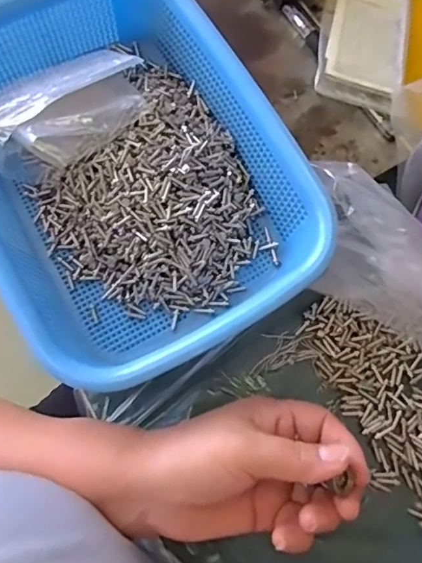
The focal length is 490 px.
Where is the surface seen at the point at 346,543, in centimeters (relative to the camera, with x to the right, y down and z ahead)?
(8.5, 16.4, 32.9)

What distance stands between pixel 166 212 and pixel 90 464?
0.553 ft

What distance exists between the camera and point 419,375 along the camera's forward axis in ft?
1.201

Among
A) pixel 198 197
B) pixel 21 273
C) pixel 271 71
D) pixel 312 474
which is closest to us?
pixel 312 474

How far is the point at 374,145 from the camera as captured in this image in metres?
0.393

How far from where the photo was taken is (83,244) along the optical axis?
0.364 meters

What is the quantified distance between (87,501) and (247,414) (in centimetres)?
10.6

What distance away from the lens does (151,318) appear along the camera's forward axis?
362 mm

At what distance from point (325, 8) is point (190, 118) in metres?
0.156

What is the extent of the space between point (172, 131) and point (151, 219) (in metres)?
0.072

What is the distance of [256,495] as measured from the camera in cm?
31.8

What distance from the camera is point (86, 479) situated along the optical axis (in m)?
0.298

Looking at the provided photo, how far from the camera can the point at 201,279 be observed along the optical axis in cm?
35.8

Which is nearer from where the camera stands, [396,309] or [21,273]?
[21,273]

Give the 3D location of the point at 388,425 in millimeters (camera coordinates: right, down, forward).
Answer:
(123, 99, 356)

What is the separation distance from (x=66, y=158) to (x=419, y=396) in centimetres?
30.9

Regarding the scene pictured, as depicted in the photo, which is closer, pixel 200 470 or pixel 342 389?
pixel 200 470

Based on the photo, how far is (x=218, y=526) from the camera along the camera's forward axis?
308mm

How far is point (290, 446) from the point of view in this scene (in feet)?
0.946

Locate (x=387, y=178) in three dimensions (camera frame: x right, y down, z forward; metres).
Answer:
(0.138, -0.081, 0.386)

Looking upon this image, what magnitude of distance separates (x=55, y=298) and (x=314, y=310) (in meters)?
0.187

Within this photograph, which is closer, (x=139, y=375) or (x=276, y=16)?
(x=139, y=375)

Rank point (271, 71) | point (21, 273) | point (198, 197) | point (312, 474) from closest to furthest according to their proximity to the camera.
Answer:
point (312, 474) → point (21, 273) → point (198, 197) → point (271, 71)
